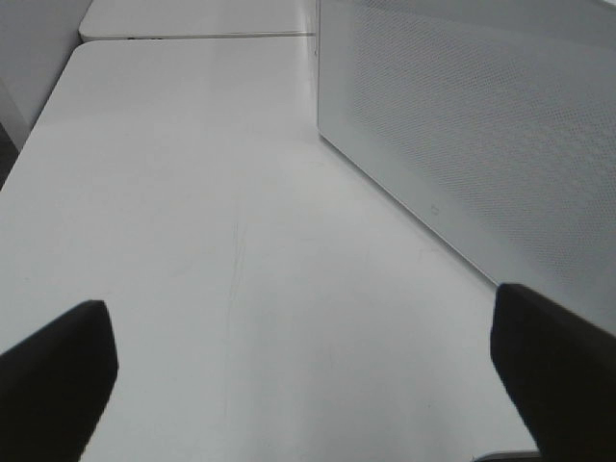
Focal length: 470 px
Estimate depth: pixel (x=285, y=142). 53.3 cm.
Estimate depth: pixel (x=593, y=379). 8.4 cm.
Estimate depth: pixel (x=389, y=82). 39.4 cm.
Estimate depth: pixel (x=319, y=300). 40.2 cm.
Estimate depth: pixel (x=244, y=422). 34.1 cm.
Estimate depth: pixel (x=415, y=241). 44.0 cm.
